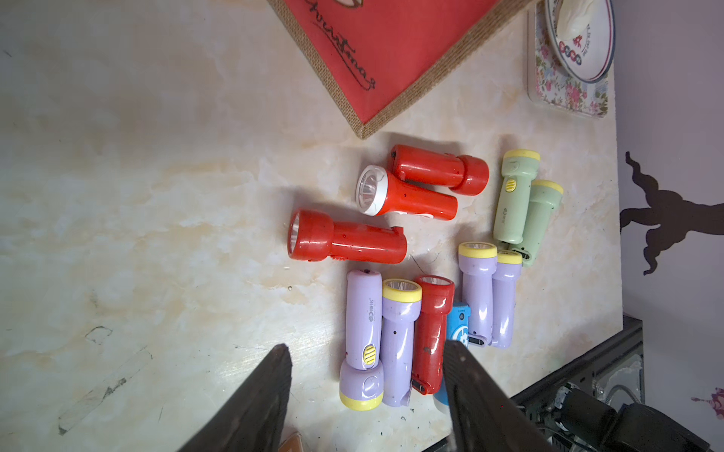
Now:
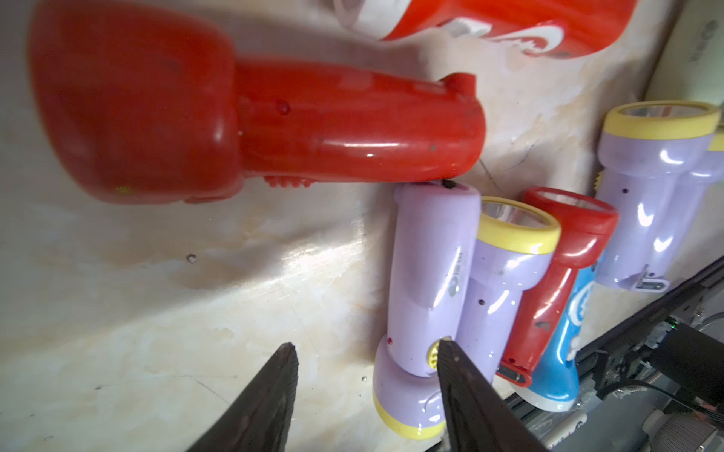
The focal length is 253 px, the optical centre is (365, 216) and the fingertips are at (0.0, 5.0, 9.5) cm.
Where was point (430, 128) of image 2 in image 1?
[385, 244]
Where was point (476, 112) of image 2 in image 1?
[403, 240]
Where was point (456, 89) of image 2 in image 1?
[396, 231]
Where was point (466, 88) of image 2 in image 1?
[399, 231]
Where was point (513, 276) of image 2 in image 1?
[404, 315]
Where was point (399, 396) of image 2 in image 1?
[351, 382]
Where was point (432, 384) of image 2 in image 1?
[367, 373]
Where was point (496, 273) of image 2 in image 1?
[397, 314]
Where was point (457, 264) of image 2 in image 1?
[371, 305]
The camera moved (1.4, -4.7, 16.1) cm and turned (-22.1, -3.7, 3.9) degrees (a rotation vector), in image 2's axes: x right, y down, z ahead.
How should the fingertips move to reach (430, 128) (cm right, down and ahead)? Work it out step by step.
Same point in image 1: (385, 244)
Lens distortion: small
Corrected for the turn = (385, 244) rotated by (22.1, 3.7, -3.9) degrees = (401, 142)
Disparity in x = 401 − 430 = -29 px
Pixels from centre = 401 − 365 = 36 px
Depth = (focal length × move right − pixels from centre × move ahead) ÷ disparity = (253 × 1.4 − 36 × 16.1) ÷ (-29) = (354.2 − 579.6) ÷ (-29) = -225.4 ÷ (-29) = 7.8 cm
Right of the camera = (x − centre x) × depth ÷ focal length = (430 − 365) × 7.8 ÷ 253 = 2.0 cm
Down from the camera = (y − centre y) × depth ÷ focal length = (128 − 216) × 7.8 ÷ 253 = -2.7 cm
Offset = (right, down, depth) − fingertips = (2.0, -2.7, 7.8) − (0.0, 5.0, 9.5) = (2.0, -7.7, -1.7) cm
Would closing now pinch that exact spot? no
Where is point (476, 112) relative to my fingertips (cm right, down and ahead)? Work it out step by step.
Same point in image 1: (403, 240)
Lens distortion: small
Corrected for the turn = (403, 240) rotated by (22.1, 3.7, -3.9) degrees = (420, 136)
Disparity in x = 420 − 476 = -56 px
Pixels from centre = 420 − 365 = 55 px
Depth = (focal length × move right − pixels from centre × move ahead) ÷ disparity = (253 × 1.4 − 55 × 16.1) ÷ (-56) = (354.2 − 885.5) ÷ (-56) = -531.3 ÷ (-56) = 9.5 cm
Right of the camera ≈ 4.2 cm
Down from the camera ≈ -3.7 cm
Offset = (right, down, depth) − fingertips = (4.2, -3.7, 9.5) − (0.0, 5.0, 9.5) = (4.2, -8.7, 0.0) cm
Would closing now pinch that exact spot? no
